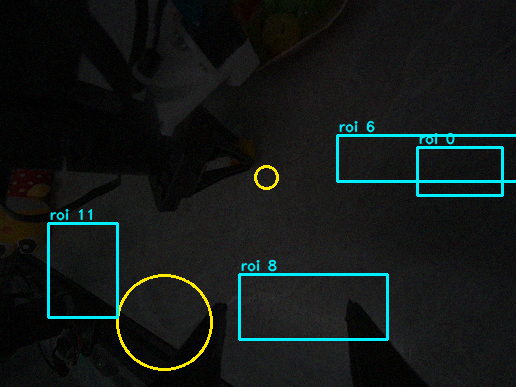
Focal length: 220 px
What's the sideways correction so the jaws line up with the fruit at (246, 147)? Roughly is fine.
For the fruit at (246, 147): 4 cm left.
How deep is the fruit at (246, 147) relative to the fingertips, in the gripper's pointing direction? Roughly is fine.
I'd say 19 cm.
